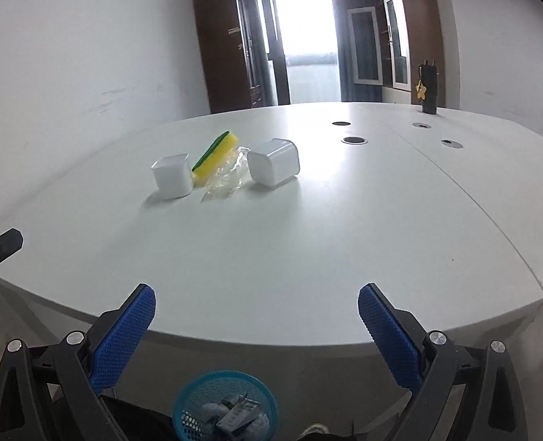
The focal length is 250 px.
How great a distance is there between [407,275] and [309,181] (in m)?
0.227

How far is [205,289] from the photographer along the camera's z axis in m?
0.221

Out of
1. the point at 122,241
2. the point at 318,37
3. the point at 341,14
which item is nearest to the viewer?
the point at 122,241

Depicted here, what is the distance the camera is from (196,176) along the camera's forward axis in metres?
0.434

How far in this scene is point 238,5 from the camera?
1789 mm

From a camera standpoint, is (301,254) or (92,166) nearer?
(301,254)

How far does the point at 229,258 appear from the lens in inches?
10.13

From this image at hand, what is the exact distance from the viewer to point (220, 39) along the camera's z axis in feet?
6.537

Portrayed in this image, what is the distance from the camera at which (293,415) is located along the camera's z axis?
0.650 m

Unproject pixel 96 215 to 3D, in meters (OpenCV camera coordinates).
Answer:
(-0.318, -0.008, 0.383)

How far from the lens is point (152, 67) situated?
4.482 feet

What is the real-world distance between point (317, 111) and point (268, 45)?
8.996 feet

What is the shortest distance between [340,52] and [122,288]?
345.7cm

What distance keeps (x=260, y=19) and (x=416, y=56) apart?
2.043m

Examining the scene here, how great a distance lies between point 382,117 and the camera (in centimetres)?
78.5

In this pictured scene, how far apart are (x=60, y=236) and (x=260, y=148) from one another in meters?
0.389

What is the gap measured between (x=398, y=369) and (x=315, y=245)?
192 millimetres

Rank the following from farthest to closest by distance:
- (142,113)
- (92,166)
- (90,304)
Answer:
(142,113) → (92,166) → (90,304)

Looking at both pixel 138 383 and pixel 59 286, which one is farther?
pixel 138 383

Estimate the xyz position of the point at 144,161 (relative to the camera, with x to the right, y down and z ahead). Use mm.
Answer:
(-353, -166, 632)

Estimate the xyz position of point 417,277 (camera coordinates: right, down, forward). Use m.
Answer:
(0.135, 0.052, 0.201)

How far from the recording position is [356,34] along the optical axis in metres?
2.411
